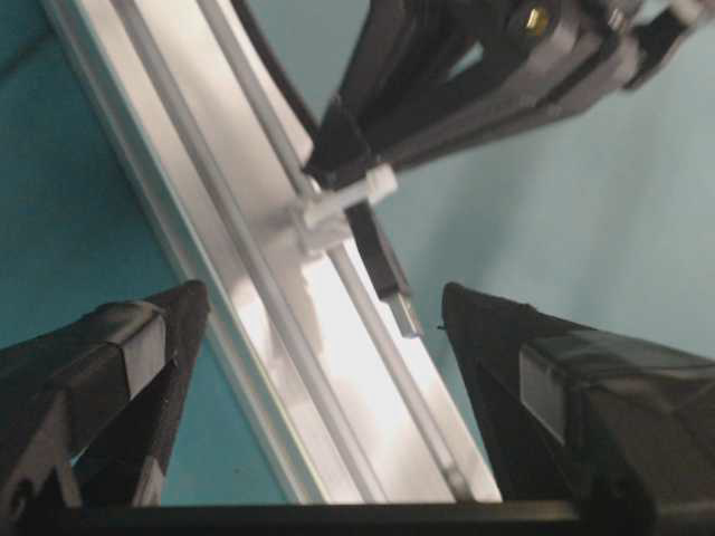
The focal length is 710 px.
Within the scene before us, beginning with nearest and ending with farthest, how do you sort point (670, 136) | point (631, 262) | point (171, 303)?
point (171, 303)
point (631, 262)
point (670, 136)

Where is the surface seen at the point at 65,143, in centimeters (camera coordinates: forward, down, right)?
(23.8, -4.0, -9.4)

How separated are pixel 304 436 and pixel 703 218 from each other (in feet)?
0.93

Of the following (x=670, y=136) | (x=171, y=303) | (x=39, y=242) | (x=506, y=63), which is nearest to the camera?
(x=171, y=303)

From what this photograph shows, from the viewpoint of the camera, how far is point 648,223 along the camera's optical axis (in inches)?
14.45

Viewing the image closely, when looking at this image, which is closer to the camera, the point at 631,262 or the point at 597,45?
the point at 597,45

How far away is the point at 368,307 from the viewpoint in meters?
0.24

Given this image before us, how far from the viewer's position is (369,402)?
0.23 metres

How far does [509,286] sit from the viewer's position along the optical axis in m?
0.31

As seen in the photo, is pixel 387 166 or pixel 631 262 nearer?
pixel 387 166

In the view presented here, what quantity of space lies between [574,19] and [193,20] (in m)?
0.14

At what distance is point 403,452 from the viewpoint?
23.2 cm

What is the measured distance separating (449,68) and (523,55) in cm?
3.2

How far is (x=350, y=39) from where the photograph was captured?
0.31 m

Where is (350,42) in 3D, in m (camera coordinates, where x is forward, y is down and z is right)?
(0.310, -0.096, 0.002)

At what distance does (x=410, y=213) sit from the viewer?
297 mm

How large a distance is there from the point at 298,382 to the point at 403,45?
106mm

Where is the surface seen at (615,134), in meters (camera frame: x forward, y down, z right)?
(0.376, -0.068, 0.143)

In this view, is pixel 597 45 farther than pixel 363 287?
No

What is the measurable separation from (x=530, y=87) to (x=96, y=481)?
0.13 metres

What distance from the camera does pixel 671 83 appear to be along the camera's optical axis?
16.35 inches

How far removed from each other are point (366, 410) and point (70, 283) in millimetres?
103

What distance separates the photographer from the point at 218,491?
226mm
